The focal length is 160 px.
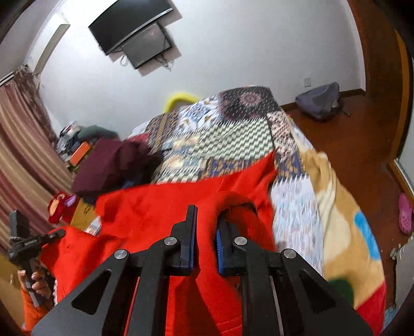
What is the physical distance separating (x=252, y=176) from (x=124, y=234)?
1.115ft

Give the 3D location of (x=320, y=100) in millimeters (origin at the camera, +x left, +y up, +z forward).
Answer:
(-963, 584, 935)

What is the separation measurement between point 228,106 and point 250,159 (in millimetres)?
303

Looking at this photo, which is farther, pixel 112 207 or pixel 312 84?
pixel 312 84

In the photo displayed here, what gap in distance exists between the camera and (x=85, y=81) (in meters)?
1.166

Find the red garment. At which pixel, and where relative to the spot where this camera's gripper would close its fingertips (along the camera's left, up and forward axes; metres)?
(160, 207), offset (0.102, -0.049, 0.245)

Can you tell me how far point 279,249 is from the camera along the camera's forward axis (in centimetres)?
18.6

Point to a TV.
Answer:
(134, 28)

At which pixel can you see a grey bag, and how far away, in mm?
[320,101], 935 mm

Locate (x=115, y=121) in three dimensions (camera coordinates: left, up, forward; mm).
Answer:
(966, 565, 1545)

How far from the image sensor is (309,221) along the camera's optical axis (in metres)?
0.192

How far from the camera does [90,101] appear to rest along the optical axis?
4.408 ft

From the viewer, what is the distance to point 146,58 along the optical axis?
1.018 meters

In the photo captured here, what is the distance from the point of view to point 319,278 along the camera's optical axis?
4.5 centimetres

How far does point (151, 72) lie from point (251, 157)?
1273mm

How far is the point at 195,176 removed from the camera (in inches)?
16.85

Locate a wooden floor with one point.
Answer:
(344, 134)

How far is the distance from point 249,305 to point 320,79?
1791 mm

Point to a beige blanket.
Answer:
(344, 220)

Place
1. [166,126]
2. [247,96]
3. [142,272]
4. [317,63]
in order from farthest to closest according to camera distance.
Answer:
1. [317,63]
2. [166,126]
3. [247,96]
4. [142,272]

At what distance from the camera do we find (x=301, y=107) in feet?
3.536

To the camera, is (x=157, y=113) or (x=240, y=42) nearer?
(x=240, y=42)
